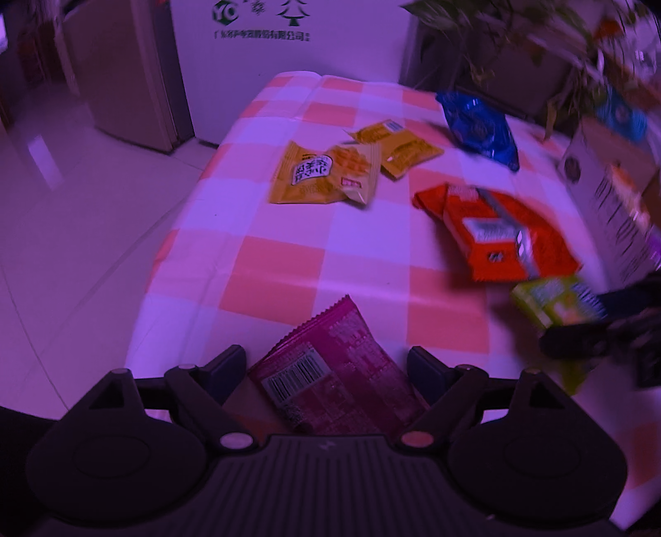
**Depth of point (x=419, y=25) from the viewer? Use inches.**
Around 13.3in.

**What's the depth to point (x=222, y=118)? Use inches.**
Around 24.7in.

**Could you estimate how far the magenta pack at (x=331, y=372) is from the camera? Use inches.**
Around 5.7in.

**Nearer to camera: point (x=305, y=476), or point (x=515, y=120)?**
Point (x=305, y=476).

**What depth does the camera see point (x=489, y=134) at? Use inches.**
Around 9.4in.

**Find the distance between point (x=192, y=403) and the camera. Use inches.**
Around 2.9in.

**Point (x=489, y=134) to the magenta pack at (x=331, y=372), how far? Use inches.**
Around 10.0in.

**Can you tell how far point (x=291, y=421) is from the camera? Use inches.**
Around 5.3in.

